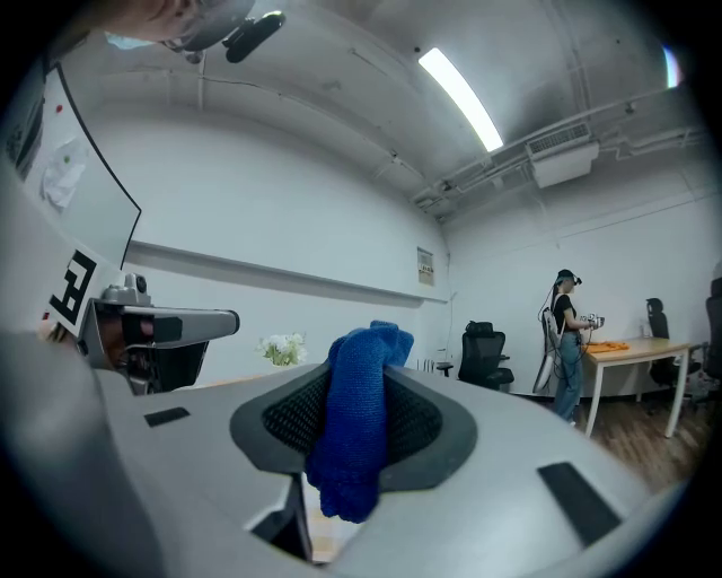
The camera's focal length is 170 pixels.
[request] Find out if the point at (454, 204) is farther than 20 feet from the camera
(Y/N)
[reply] N
[request] Is the point at (432, 237) in front of the point at (384, 230), as seen from the camera? (Y/N)
[reply] N
[request] From this vantage point, how far off is the point at (472, 212)?
[reply] The point at (472, 212) sits 8.3 feet from the camera.
[request] Tell me the distance between the point at (432, 237) and the point at (311, 187).
[reply] The actual distance between the point at (432, 237) and the point at (311, 187) is close to 6.9 feet.
